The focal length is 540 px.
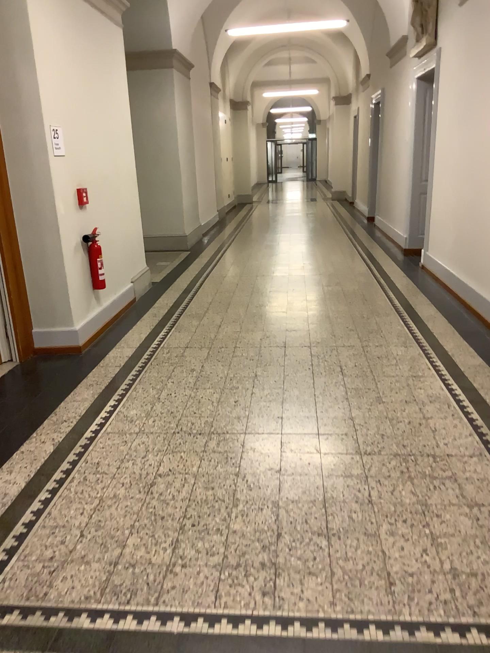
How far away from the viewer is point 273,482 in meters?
2.53

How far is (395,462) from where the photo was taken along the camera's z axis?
8.68ft

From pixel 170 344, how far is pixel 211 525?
233 centimetres

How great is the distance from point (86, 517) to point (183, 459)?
23.1 inches

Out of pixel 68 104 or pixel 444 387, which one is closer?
pixel 444 387

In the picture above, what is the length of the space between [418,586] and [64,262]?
11.0ft

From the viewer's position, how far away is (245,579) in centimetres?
195

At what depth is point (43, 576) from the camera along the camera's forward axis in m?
2.00

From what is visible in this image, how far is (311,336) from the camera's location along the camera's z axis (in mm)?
4484

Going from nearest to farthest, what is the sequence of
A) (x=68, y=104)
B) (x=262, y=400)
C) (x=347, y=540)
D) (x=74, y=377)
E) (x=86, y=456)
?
(x=347, y=540) → (x=86, y=456) → (x=262, y=400) → (x=74, y=377) → (x=68, y=104)

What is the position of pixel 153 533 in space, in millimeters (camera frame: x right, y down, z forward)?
(-370, 871, 2213)

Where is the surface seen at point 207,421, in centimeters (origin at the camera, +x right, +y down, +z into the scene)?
(-22, 59, 315)

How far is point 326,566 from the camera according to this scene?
2.00m

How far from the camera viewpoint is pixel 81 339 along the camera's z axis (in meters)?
4.49

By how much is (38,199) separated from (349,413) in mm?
2723

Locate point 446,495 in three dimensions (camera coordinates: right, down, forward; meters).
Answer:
(0.89, 0.77, 2.38)

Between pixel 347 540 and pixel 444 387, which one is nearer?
pixel 347 540

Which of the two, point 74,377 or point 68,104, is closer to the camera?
point 74,377

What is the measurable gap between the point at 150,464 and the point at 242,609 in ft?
3.43

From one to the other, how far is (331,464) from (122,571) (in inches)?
43.6

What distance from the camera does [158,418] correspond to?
3197 mm

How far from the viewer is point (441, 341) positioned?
4.18 metres

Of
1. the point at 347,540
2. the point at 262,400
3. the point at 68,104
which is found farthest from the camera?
the point at 68,104
